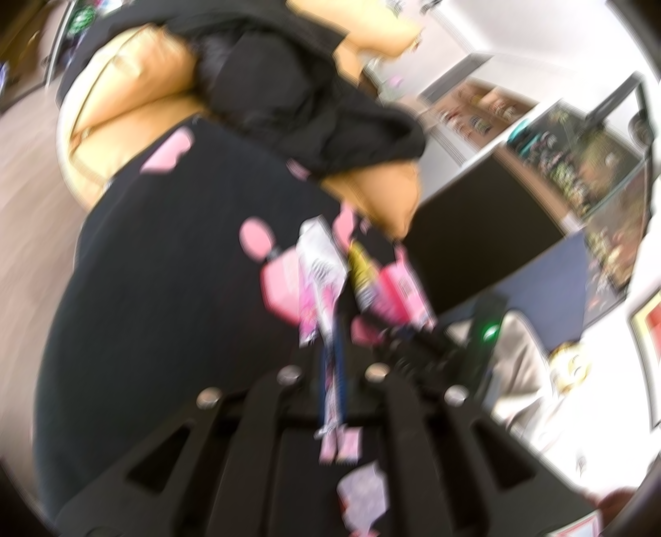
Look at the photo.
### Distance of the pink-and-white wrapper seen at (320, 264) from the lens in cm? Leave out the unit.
12

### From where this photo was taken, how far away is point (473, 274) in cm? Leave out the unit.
58

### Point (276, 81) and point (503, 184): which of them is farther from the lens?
point (503, 184)

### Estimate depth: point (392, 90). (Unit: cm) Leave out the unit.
182

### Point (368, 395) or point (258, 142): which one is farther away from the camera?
point (258, 142)

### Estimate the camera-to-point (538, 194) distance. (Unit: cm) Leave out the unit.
48

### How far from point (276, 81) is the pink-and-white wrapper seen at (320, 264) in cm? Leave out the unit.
36

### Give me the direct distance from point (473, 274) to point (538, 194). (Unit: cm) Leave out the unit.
29

